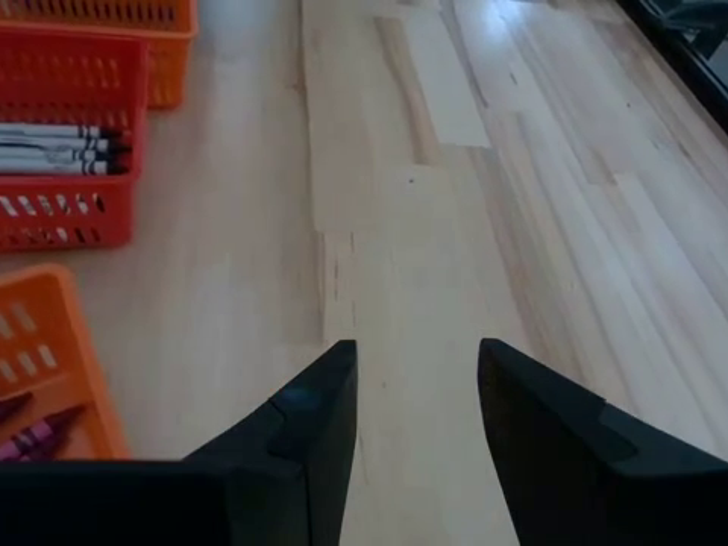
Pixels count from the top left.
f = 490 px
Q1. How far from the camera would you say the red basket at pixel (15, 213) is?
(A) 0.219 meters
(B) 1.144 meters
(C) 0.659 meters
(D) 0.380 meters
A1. (A) 0.219 meters

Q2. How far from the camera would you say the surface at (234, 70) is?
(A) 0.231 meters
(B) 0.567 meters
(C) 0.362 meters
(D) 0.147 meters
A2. (C) 0.362 meters

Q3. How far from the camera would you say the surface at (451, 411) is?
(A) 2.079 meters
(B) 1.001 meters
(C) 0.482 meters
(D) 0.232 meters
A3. (D) 0.232 meters

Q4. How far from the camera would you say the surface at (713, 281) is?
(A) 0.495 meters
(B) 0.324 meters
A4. (B) 0.324 meters

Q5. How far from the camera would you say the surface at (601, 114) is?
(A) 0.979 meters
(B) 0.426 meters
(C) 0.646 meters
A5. (B) 0.426 meters

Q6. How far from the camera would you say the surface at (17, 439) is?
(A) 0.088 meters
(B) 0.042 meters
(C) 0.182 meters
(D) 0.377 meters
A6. (C) 0.182 meters

